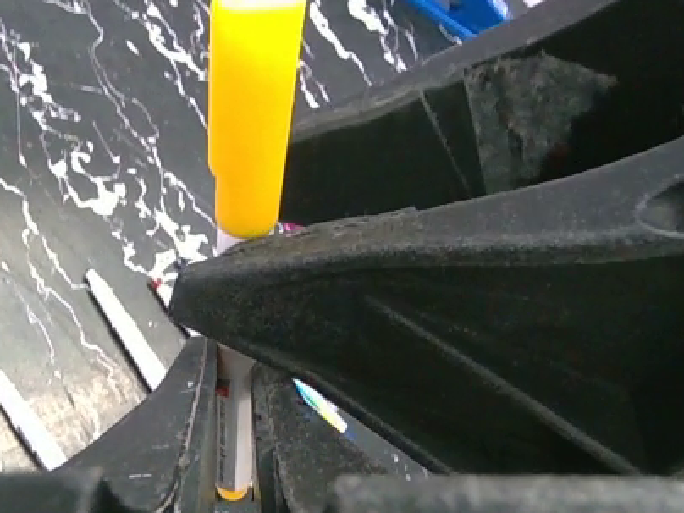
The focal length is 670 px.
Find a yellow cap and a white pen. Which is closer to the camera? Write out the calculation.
Yellow cap: at (258, 21), depth ≈ 8.7 cm
White pen: at (27, 424), depth ≈ 28.9 cm
Comparison: 8.7 < 28.9
Answer: yellow cap
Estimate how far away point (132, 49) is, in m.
0.415
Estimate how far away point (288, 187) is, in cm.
14.5
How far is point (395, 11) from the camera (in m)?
0.561
